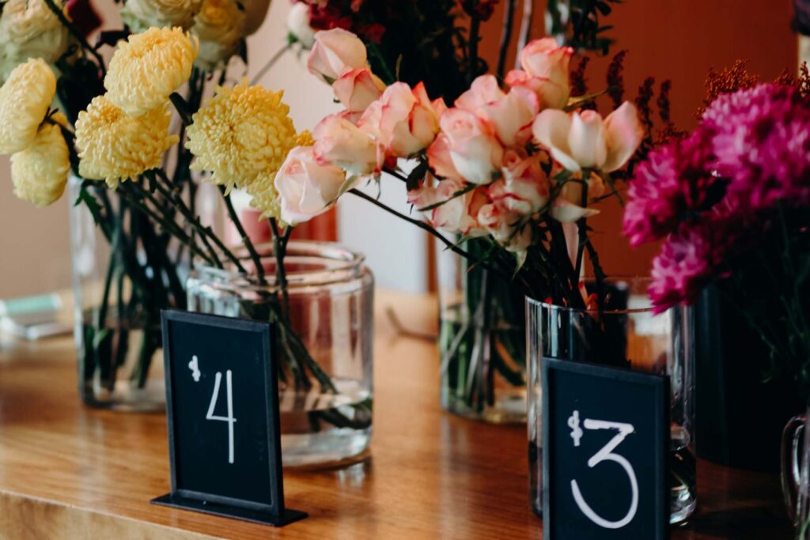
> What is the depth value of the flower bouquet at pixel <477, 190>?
The depth is 1223 mm.
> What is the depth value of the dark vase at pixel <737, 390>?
The depth is 1488 mm.
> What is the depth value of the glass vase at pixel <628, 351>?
The depth is 1327 mm.
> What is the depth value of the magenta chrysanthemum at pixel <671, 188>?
The depth is 1143 mm.
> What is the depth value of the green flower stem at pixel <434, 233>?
The depth is 1301 mm.
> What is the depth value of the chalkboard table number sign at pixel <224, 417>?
The depth is 1441 mm.
